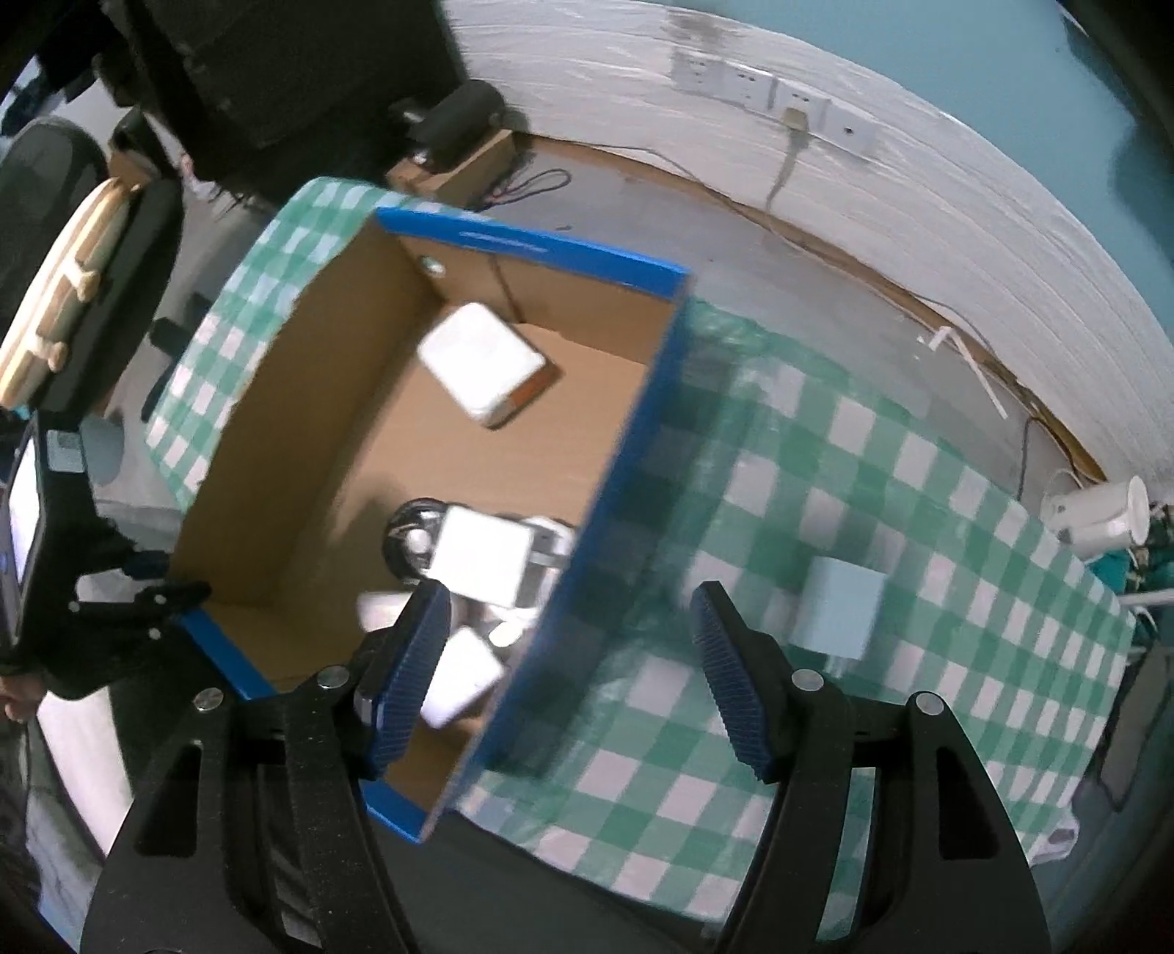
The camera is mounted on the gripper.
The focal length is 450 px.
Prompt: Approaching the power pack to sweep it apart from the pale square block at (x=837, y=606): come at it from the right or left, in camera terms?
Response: right

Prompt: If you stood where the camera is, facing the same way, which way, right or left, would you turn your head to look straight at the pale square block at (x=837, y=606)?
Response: right

